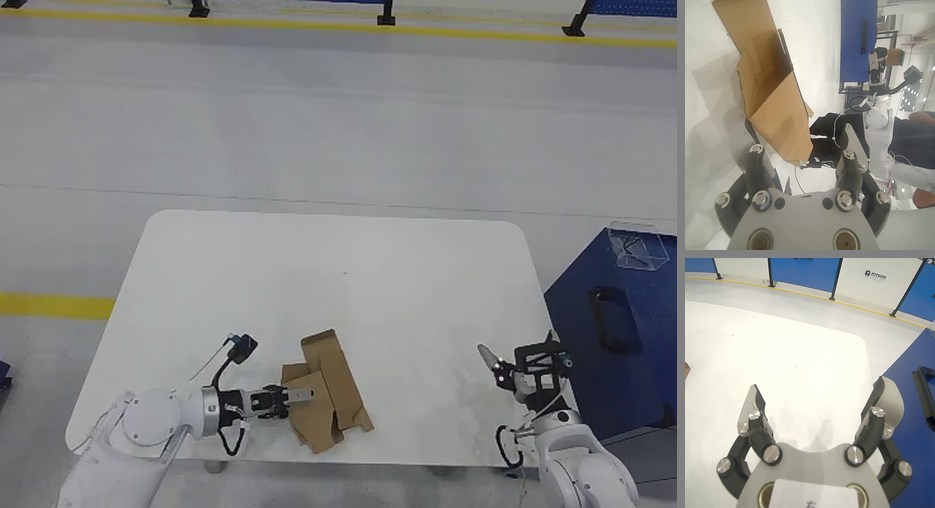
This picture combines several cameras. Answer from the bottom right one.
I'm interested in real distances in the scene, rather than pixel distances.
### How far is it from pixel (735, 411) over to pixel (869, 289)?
Estimated: 317.6 cm.

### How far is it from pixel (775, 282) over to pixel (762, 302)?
Estimated: 97.1 cm.

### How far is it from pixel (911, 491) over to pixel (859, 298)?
Estimated: 319.4 cm.

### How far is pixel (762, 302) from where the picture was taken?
It's 207.9 cm away.

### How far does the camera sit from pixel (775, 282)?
Roughly 253.3 cm from the viewpoint.

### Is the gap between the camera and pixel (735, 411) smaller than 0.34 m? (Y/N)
Y

